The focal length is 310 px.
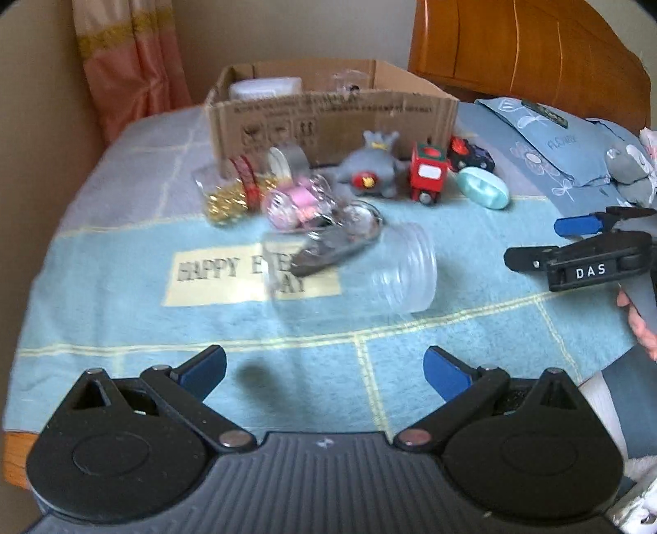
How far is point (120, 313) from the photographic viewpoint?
7.06 inches

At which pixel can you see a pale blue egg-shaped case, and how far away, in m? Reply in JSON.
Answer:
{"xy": [483, 189], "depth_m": 0.261}

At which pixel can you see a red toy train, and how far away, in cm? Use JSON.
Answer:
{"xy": [427, 175], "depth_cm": 23.6}

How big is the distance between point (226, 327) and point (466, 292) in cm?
16.3

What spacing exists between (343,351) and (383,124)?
0.222m

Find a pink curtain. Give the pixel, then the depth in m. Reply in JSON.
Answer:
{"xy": [127, 62], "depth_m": 0.434}

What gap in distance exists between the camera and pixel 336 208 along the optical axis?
0.222 m

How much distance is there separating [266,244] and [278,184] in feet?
0.161

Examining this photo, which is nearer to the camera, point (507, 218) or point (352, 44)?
point (507, 218)

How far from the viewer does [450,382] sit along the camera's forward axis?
108 mm

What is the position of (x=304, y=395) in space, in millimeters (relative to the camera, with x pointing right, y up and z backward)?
(-11, -63, -154)

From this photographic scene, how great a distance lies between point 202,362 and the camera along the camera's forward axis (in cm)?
11.1

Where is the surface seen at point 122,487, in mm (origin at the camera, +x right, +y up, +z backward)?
(-38, -39, -37)

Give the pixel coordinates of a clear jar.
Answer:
(361,271)

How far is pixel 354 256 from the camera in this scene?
22.0 centimetres

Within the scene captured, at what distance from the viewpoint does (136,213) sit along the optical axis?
247mm

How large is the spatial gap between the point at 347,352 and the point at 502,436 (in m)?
0.119

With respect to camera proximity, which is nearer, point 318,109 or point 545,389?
point 545,389

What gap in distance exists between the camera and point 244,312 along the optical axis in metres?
0.186

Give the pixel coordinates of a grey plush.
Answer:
(628, 164)

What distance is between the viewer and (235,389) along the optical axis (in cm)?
15.4

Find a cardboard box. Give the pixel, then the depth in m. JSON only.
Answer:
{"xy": [329, 119], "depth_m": 0.258}

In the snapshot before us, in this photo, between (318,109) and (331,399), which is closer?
(331,399)
